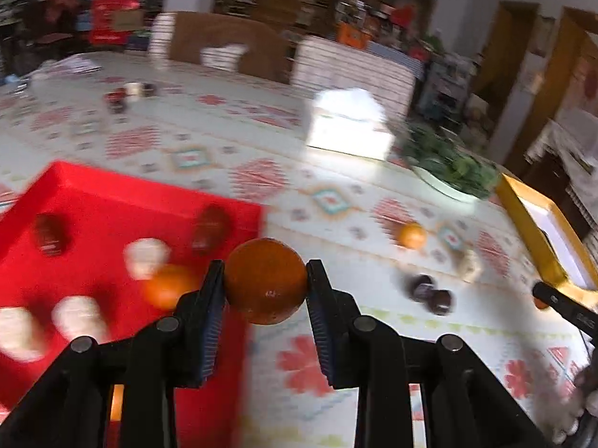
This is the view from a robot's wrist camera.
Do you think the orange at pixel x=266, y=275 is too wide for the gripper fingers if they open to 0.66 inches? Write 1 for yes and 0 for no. 1
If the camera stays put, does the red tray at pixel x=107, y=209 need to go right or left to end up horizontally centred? right
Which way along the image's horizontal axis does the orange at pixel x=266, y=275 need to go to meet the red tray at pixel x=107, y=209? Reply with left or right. left
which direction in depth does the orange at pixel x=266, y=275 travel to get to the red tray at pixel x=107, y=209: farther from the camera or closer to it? farther
